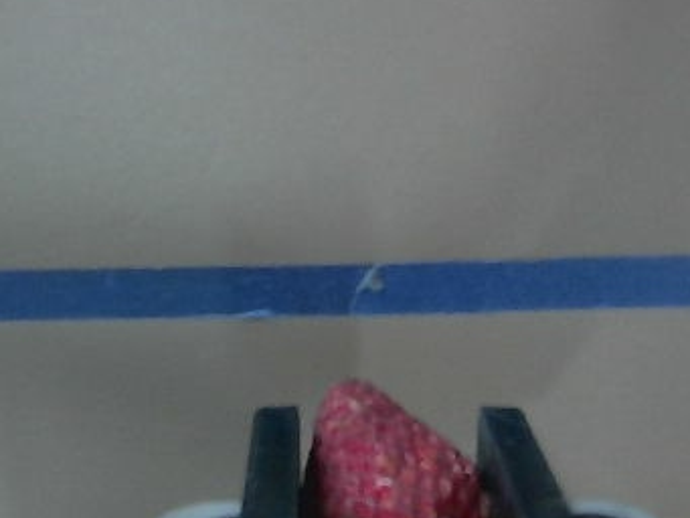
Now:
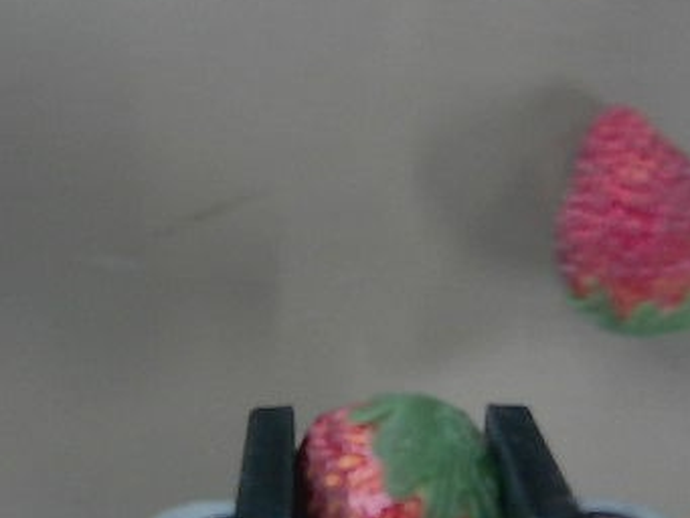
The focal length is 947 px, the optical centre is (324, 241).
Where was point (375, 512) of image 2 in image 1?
moved
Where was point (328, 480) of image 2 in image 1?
moved
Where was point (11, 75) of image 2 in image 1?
hidden
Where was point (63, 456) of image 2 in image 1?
out of view
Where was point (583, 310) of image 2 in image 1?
out of view
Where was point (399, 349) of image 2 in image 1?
out of view
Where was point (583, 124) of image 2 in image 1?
out of view
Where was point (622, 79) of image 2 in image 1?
out of view
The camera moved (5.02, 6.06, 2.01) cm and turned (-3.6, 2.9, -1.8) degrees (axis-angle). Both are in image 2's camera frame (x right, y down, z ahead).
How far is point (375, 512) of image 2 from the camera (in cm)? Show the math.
Match in image 1: it moved, so can't triangulate
Estimated depth ≈ 12.3 cm
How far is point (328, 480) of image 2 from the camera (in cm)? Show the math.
Match in image 1: it moved, so can't triangulate
Estimated depth ≈ 13.1 cm
